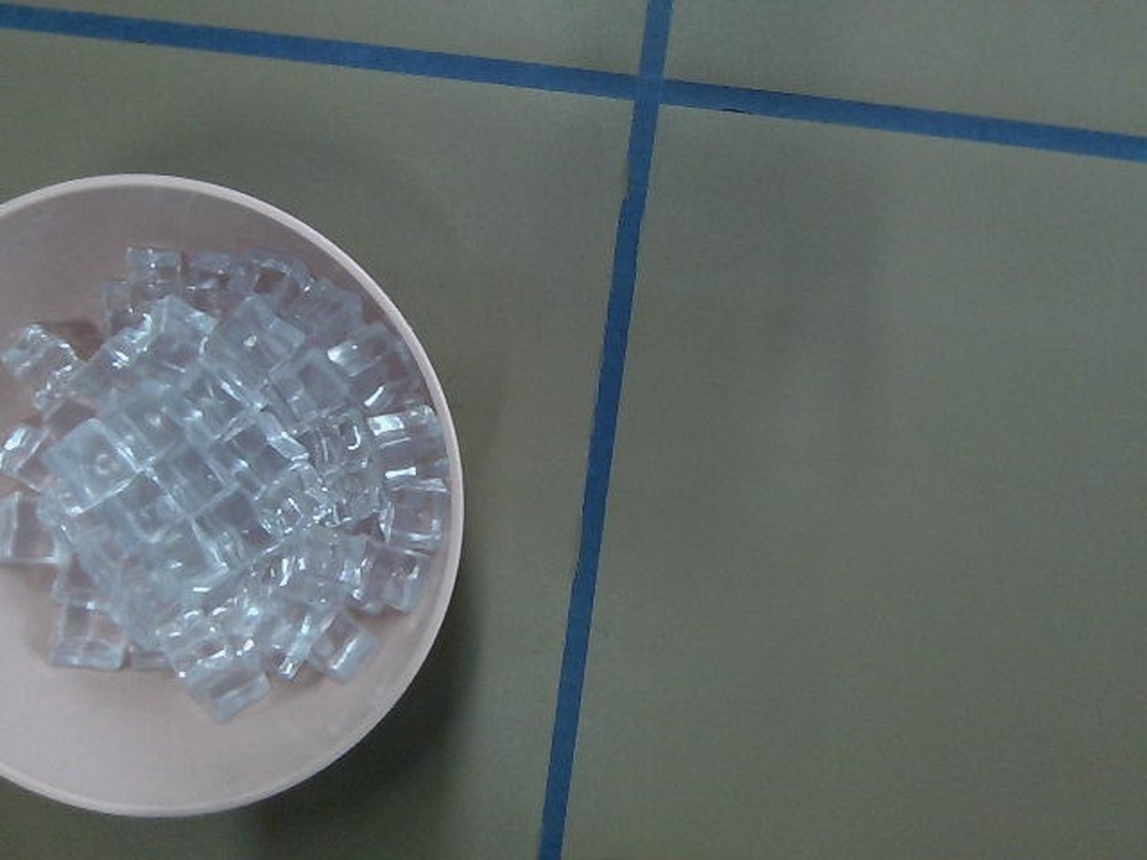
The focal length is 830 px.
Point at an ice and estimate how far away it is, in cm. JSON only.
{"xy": [90, 640], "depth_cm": 31.4}
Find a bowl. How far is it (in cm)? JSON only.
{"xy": [110, 742], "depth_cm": 29.5}
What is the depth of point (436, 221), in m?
0.347
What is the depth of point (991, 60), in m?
0.339
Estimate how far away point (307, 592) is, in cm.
30.3
